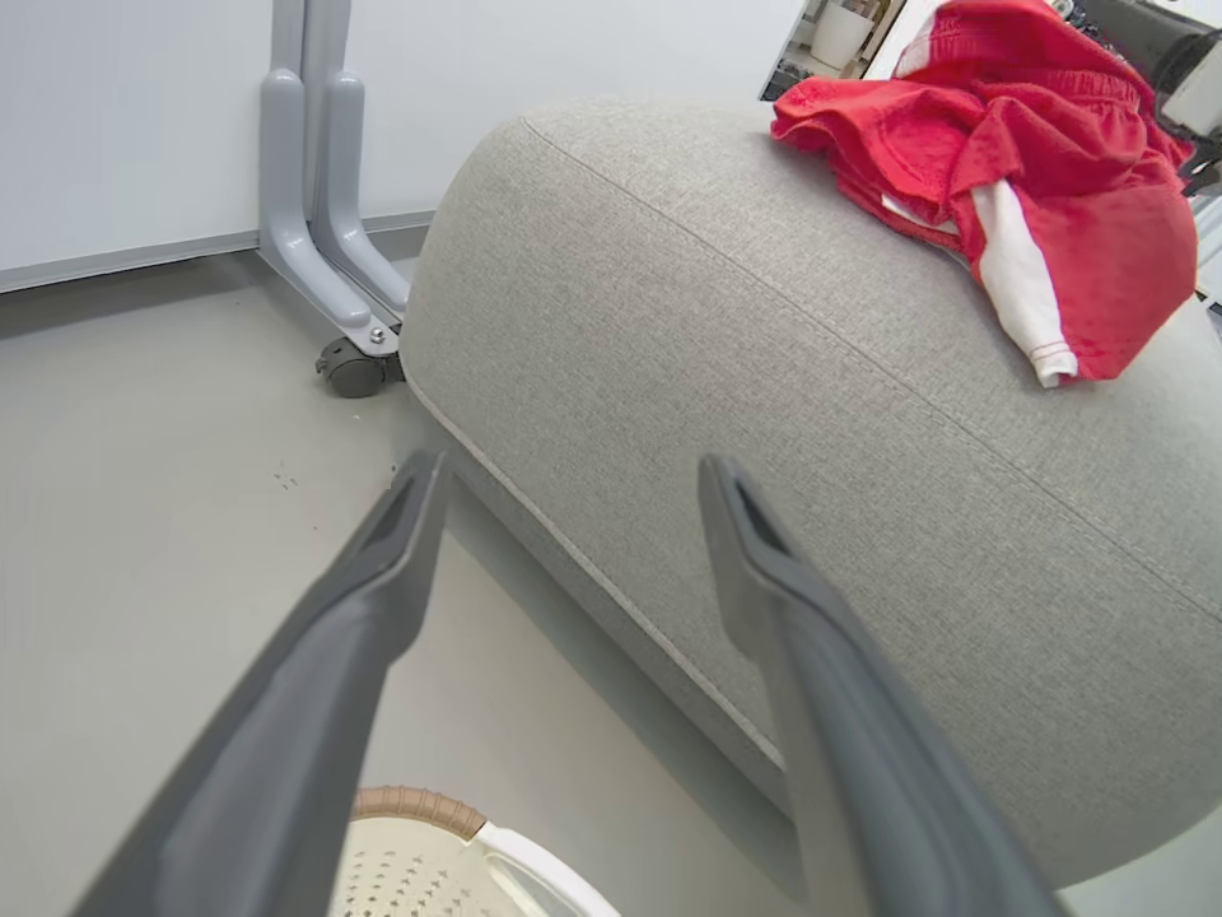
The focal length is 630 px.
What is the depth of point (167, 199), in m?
0.55
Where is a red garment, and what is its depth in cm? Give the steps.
Pixel: (1008, 144)
Edges: (902, 56), (1176, 307)
Size in the image = √((1176 - 902)² + (307 - 56)²) = 372 px
Actual size ≈ 20.5 cm
Distance from the camera = focal length · actual size / size in the image = 630 · 20.5 / 372 = 34.7 cm
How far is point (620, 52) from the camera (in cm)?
86.9
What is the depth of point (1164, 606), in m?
0.25
